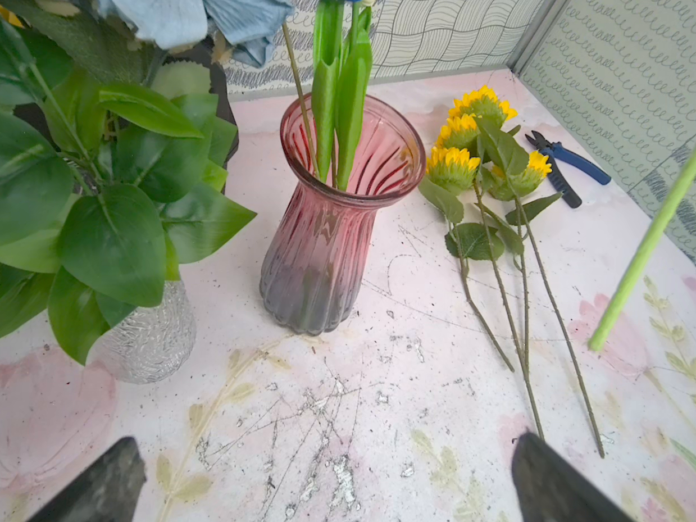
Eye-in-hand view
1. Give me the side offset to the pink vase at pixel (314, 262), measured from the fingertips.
Left 0.011 m.
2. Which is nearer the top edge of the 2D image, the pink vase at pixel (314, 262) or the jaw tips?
The pink vase at pixel (314, 262).
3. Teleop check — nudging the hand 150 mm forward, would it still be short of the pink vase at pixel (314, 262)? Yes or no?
Yes.
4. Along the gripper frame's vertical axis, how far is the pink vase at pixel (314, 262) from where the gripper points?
Down 0.066 m.
